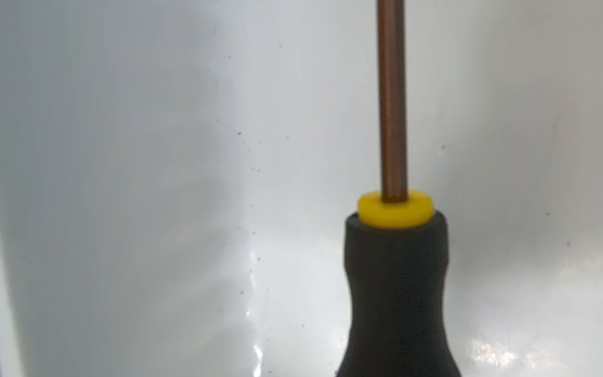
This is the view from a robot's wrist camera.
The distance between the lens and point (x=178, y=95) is 13 cm.
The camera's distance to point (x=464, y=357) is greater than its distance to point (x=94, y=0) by 3 cm.
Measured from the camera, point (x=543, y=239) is 12 cm away.
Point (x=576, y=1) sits 10 cm from the camera.
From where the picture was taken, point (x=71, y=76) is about 11 cm away.
